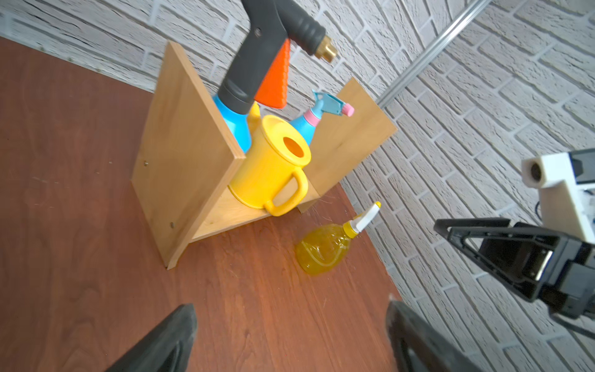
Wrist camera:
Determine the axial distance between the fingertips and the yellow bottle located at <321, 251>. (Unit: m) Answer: It's 0.276 meters.
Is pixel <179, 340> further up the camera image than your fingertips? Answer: No.
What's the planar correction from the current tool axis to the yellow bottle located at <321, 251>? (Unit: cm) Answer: Move the gripper 5.9 centimeters right and 21.4 centimeters down.
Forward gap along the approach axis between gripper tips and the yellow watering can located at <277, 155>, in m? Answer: Approx. 0.220 meters.
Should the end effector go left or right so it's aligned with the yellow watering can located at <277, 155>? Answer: The answer is left.
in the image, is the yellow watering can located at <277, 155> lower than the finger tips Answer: No.
